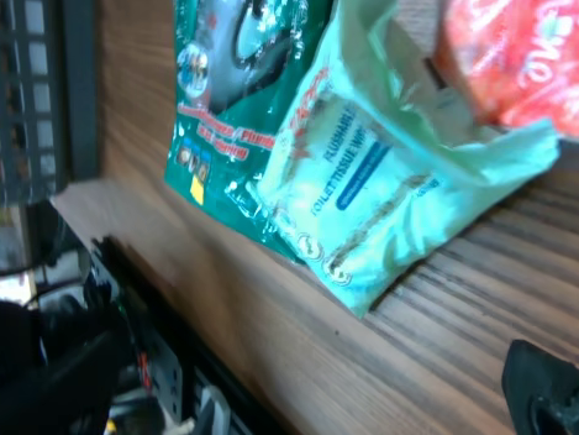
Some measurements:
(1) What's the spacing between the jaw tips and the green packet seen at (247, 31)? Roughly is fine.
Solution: 16 cm
